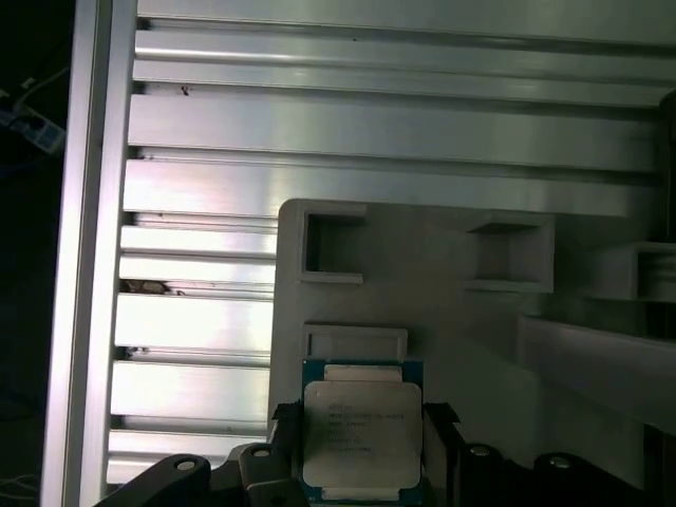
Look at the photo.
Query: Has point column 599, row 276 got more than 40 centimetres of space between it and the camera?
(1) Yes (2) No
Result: 2
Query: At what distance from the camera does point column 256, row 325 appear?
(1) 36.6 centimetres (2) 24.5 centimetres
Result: 2
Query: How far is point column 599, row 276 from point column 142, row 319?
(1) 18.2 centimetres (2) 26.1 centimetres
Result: 2
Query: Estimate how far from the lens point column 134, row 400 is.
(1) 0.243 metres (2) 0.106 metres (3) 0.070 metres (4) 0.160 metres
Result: 1
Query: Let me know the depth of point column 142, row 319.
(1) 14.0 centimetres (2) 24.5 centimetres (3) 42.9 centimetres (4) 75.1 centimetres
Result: 2
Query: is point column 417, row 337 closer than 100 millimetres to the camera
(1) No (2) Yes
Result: 1
